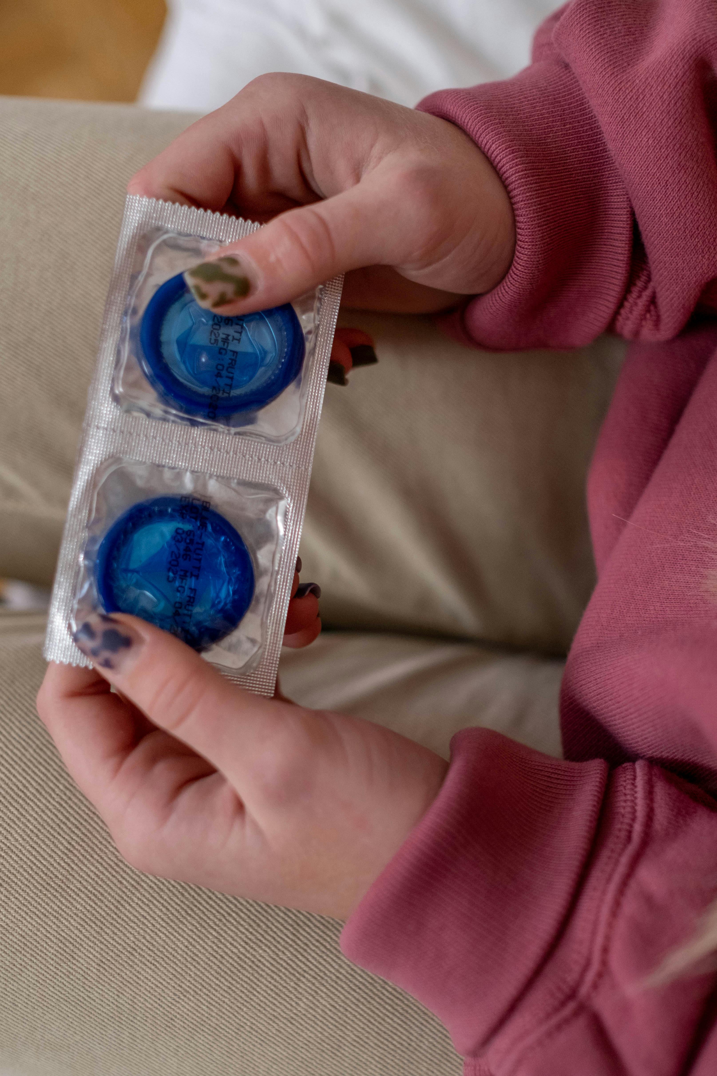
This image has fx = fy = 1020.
how far away is the blue condom located at <217, 353> from the camera in this shot
I need it in millimeters. Tell me briefly. Answer: Looks like 255 millimeters.
how far away is the clear blister pack located at <191, 454> from the camera in this shot
I need it in millimeters. Tell me briefly. Answer: Looks like 259 millimeters.
how far away is the ribbed cuff of sleeve located at <480, 884> from the camera in this shot
I need it in millimeters. Tell me briefly. Answer: Looks like 236 millimeters.
how far away is the point at <21, 218> from the camera in this shot
I need it in millimeters. Tell me briefly. Answer: Looks like 308 millimeters.
how far away is the point at <605, 875> from the camera in this shot
I need it in millimeters. Tell me briefly. Answer: Looks like 237 millimeters.
how far away is the point at <518, 541> from the camera in this shot
I need it in millimeters. Tell me briefly. Answer: Looks like 351 millimeters.
